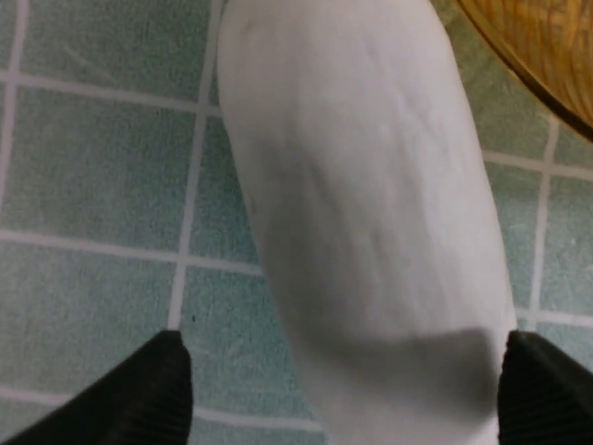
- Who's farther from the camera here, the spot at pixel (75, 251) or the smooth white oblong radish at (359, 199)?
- the spot at pixel (75, 251)
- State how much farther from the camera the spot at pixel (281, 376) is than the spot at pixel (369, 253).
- 50 mm
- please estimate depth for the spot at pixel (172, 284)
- 159 mm
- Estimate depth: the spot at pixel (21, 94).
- 157 mm
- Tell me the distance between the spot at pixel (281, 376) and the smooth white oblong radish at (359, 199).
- 71 mm
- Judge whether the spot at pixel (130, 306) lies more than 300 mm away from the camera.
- nope
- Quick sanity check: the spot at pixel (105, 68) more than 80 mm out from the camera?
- yep
